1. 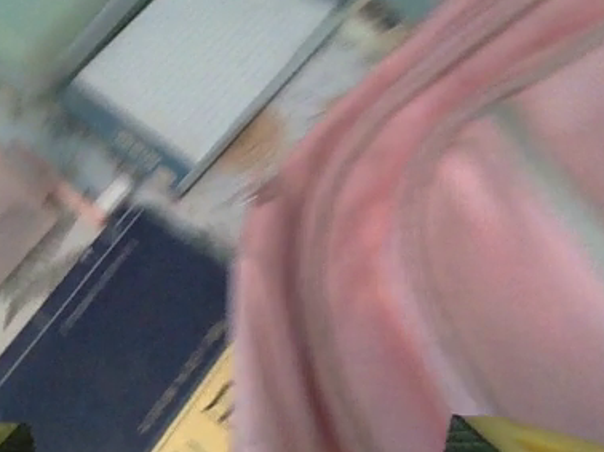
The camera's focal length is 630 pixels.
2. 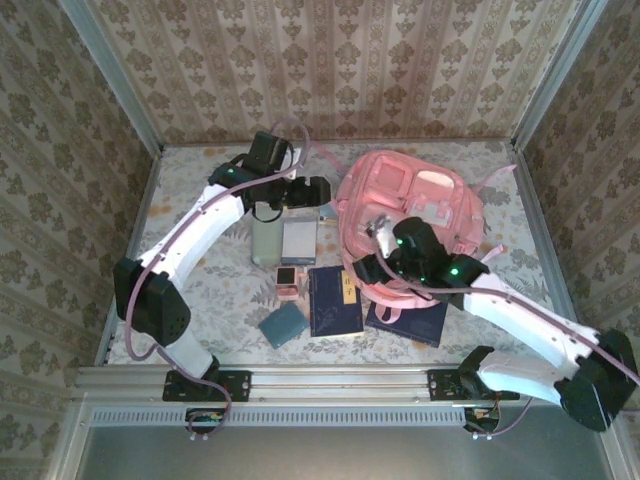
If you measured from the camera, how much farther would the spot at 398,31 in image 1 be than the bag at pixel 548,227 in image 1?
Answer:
14.7 cm
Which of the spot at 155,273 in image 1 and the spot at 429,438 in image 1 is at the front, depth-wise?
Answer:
the spot at 429,438 in image 1
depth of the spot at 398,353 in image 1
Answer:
17.9 cm
